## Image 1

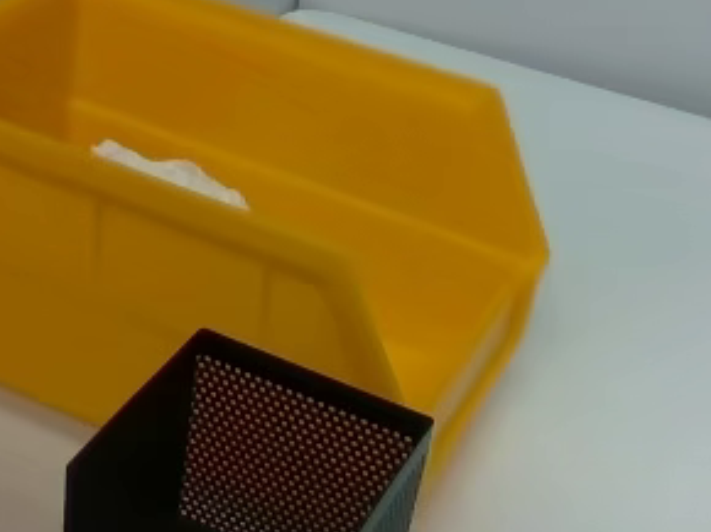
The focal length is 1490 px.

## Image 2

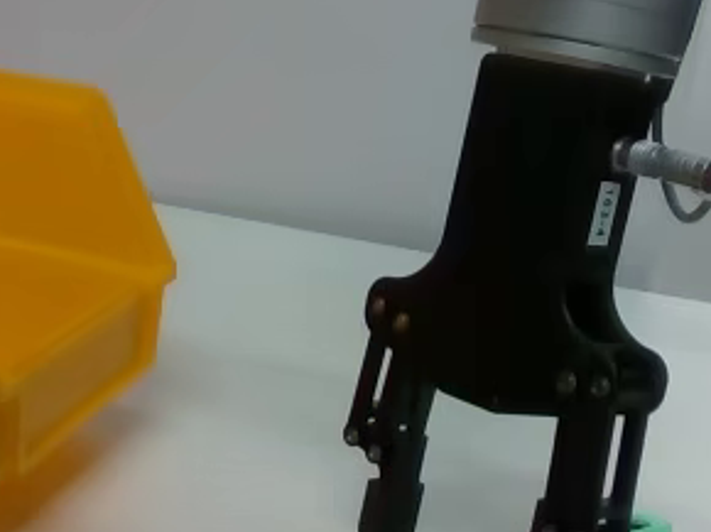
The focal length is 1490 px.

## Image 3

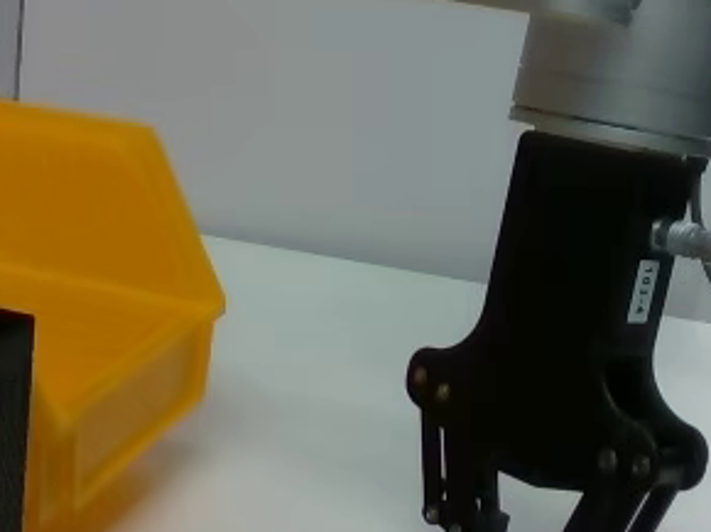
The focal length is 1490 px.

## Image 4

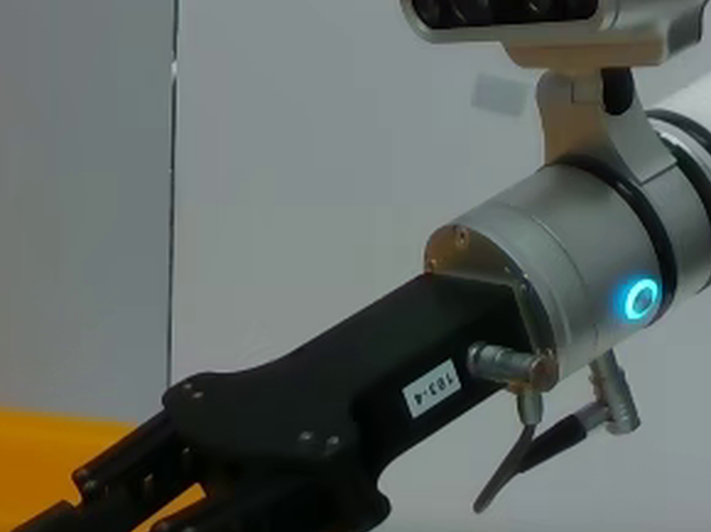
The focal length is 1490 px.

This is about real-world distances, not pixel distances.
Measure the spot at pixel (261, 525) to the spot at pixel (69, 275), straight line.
Approximately 421mm.
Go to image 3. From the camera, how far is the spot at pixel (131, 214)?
Approximately 533mm.
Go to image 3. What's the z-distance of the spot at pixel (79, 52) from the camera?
Approximately 845mm.
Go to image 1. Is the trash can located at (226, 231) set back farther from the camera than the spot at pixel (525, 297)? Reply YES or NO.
NO.
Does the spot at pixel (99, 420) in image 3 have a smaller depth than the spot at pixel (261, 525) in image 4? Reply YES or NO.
NO.
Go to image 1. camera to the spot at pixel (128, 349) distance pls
Approximately 508mm.
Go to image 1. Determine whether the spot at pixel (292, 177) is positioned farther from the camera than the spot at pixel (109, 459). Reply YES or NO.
YES.
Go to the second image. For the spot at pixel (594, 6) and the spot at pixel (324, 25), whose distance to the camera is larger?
The spot at pixel (324, 25).
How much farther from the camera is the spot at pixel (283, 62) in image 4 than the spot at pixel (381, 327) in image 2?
479mm.
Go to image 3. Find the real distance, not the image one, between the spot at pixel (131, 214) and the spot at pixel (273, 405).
Approximately 120mm.
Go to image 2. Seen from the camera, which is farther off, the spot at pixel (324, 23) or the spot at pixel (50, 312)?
The spot at pixel (324, 23).
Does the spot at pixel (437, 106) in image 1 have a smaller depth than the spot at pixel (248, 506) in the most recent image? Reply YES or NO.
NO.
